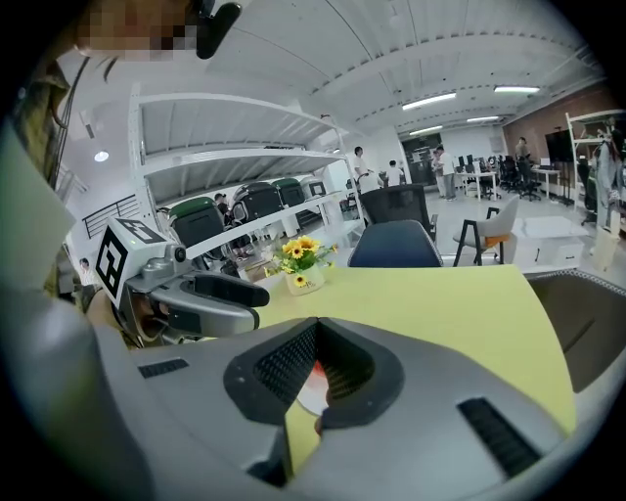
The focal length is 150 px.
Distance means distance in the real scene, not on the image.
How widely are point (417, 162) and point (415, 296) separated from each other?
6640mm

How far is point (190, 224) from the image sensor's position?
64.0 cm

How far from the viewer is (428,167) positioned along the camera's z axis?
450.0 cm

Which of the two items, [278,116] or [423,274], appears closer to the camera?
[423,274]

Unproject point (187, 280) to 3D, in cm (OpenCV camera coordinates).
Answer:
(-15.2, 3.9, 14.0)

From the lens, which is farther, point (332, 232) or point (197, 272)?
point (332, 232)

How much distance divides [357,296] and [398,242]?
41.4 cm

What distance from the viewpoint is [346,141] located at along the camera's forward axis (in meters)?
4.68

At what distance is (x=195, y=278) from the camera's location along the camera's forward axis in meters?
0.15

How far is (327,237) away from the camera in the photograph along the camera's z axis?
63.43 inches

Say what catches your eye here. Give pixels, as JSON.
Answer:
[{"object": "plate", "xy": [311, 393]}]

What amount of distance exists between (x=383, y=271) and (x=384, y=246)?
275 millimetres

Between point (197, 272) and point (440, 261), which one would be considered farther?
point (440, 261)

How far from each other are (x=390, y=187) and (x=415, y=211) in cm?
24.9

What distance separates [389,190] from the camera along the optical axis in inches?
35.36

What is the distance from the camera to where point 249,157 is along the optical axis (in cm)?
78.5

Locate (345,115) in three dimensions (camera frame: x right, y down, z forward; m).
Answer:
(0.766, -3.387, 3.052)

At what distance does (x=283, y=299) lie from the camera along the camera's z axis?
476 millimetres
